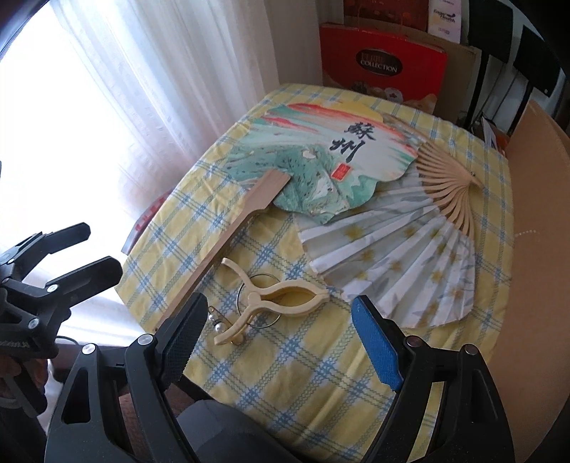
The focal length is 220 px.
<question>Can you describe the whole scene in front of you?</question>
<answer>Your black gripper fingers reach over a table covered with a plaid cloth, where an open folding fan, a crumpled colourful sheet, a long brown wooden piece and a few small items lie. Sheer white curtains hang on the left, and cardboard and a red box sit around the far and right sides.</answer>
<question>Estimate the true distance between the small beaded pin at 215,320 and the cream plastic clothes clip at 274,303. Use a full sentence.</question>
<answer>The distance from the small beaded pin at 215,320 to the cream plastic clothes clip at 274,303 is 5.2 centimetres.</answer>
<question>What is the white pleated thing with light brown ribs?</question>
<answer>It is an open folding fan.</answer>
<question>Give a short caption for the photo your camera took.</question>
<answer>A folding fan and assorted small items lie on a checked cloth in front of black gripper fingers.</answer>
